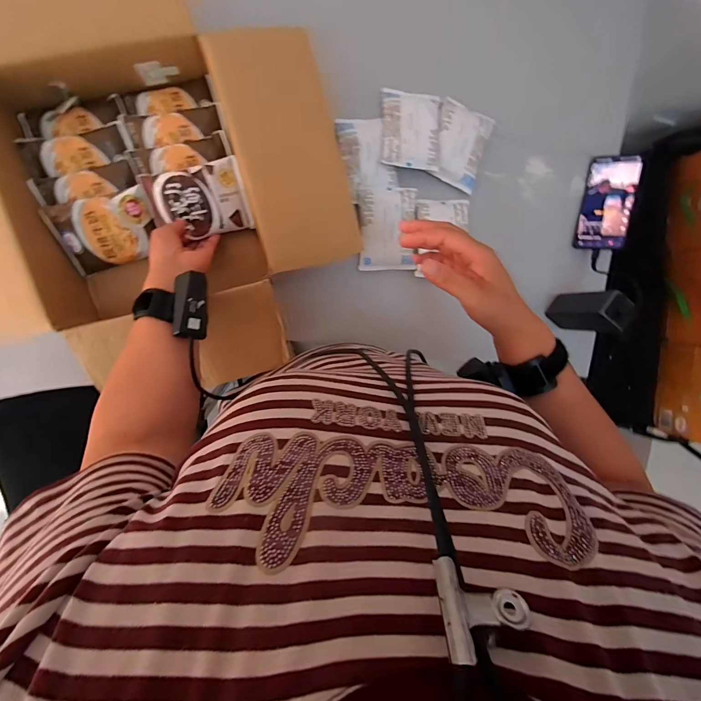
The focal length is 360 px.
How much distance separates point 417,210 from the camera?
1.965 ft

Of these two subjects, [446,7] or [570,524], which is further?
[446,7]

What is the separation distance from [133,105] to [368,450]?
1.935 feet

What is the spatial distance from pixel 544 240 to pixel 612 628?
2.104 ft

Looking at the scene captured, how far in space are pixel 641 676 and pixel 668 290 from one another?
128.6 centimetres

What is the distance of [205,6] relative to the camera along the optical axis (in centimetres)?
88.1

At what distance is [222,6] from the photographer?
892 mm

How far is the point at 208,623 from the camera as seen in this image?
0.516 ft

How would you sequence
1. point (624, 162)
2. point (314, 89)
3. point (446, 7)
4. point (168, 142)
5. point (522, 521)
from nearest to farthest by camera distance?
1. point (522, 521)
2. point (314, 89)
3. point (168, 142)
4. point (624, 162)
5. point (446, 7)

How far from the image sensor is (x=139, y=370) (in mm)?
367

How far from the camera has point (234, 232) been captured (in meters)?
0.549

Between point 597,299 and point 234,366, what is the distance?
1.985ft

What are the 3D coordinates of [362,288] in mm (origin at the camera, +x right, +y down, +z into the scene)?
(20, -108, 623)

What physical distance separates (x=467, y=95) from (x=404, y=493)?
1.181m

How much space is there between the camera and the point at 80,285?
0.521m

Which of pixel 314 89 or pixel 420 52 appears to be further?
pixel 420 52

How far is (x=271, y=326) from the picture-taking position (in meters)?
0.506

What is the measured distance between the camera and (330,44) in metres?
1.012

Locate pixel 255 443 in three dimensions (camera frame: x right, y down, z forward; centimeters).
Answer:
(-6.1, 6.0, 23.0)

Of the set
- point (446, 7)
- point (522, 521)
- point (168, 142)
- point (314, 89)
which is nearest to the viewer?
point (522, 521)

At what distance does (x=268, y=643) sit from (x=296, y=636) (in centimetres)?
1.2

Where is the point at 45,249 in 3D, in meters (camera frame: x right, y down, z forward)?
(-0.399, -0.132, 0.468)

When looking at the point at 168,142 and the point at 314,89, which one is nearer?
the point at 314,89
